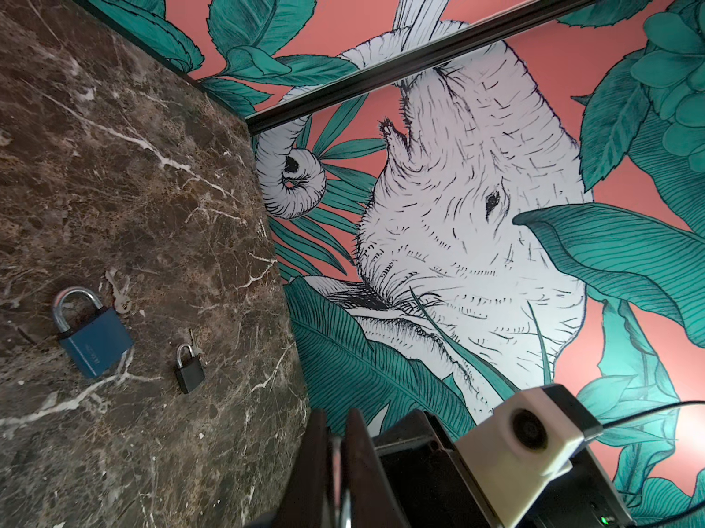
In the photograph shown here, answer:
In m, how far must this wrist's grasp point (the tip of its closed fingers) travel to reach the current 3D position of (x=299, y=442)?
0.570

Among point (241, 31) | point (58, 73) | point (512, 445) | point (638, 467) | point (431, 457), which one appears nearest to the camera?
point (512, 445)

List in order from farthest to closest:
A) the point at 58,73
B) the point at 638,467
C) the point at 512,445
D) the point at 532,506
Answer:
the point at 638,467 → the point at 58,73 → the point at 532,506 → the point at 512,445

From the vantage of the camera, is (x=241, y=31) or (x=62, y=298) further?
(x=241, y=31)

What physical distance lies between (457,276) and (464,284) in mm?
22

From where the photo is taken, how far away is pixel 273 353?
55.7cm

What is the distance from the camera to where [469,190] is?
650mm

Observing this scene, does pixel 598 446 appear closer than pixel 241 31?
No

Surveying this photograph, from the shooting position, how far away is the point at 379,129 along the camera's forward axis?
2.209ft

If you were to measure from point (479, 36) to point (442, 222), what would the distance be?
358mm

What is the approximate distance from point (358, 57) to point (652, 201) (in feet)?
2.029

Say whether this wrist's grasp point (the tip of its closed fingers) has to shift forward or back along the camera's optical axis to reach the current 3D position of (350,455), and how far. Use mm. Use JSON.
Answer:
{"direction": "back", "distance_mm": 21}

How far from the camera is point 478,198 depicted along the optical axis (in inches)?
25.49

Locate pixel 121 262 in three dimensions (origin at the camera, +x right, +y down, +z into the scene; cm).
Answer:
(-24.0, -0.2, 29.3)

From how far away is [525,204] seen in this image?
0.632 metres

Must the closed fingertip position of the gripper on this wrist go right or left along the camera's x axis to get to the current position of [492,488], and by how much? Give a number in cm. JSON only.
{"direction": "right", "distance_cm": 9.7}

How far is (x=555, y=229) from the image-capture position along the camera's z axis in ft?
2.047

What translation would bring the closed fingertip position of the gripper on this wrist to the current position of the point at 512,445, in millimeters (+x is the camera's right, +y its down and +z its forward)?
(100, 51, 88)

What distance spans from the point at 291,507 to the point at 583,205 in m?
0.736

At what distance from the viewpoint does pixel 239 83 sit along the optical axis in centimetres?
56.9

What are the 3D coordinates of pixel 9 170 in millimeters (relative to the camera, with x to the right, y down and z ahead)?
(-270, -69, 214)

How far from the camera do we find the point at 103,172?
0.289m

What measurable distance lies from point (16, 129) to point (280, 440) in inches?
20.33

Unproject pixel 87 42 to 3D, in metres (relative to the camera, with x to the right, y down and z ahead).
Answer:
(-0.291, -0.228, 0.299)

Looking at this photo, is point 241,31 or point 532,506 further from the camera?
point 241,31

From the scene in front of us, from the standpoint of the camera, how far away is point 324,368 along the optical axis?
0.738 meters

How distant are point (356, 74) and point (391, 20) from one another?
5.30 inches
